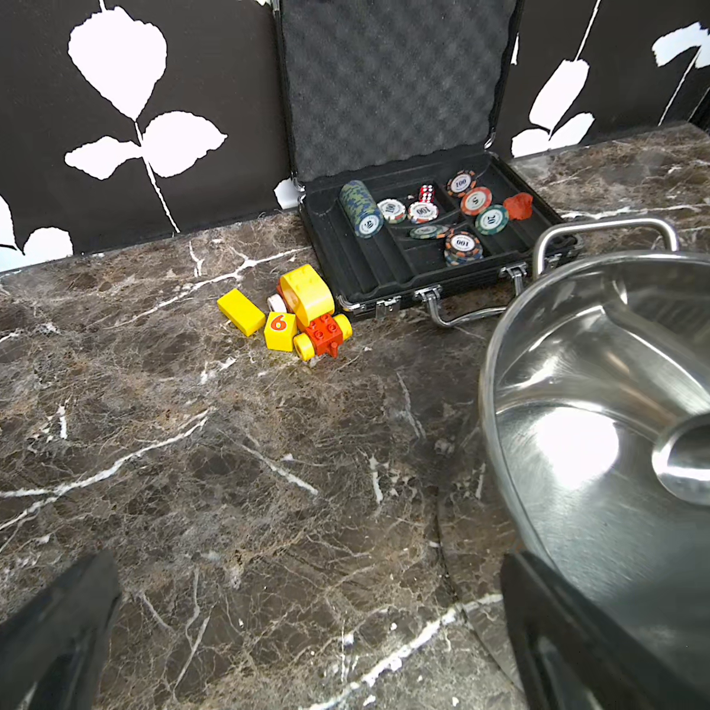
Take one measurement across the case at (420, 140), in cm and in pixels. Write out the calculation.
True size ≈ 29.6 cm
Opposite edges: (291, 164), (493, 128)
Apparent size = sqrt((493 - 291)^2 + (164 - 128)^2) = 205 px
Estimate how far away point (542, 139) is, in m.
0.65
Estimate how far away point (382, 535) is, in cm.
33.1
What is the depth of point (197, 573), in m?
0.32
